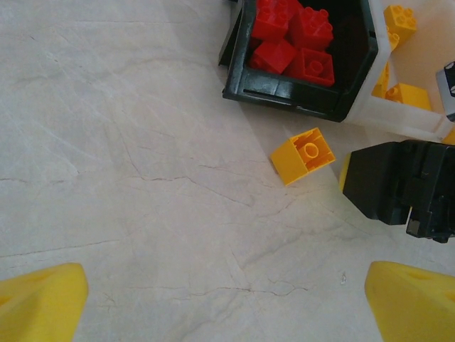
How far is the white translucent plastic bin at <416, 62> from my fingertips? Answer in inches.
Roughly 14.3 inches.
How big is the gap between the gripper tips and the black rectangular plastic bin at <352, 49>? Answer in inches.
Roughly 9.6 inches.
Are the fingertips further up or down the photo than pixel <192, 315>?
Up.
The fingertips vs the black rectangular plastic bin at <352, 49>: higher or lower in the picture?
Lower.
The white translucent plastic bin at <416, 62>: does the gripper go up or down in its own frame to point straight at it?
Up.
